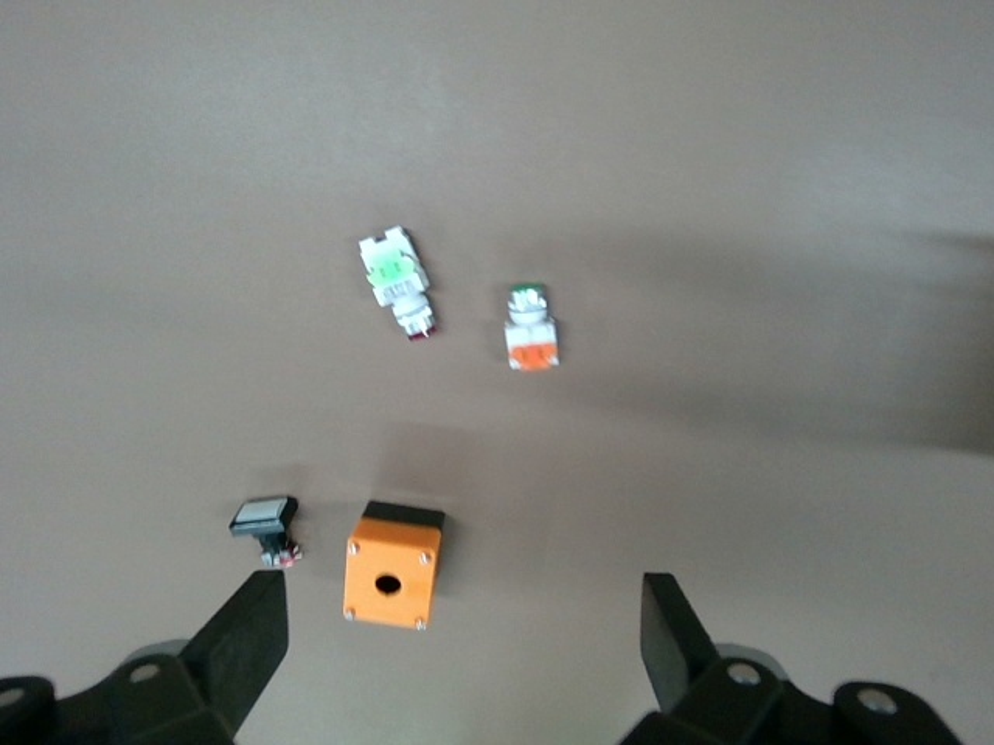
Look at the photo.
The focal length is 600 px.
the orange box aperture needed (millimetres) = 75
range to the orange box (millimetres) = 483
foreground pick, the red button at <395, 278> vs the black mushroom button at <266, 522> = red button
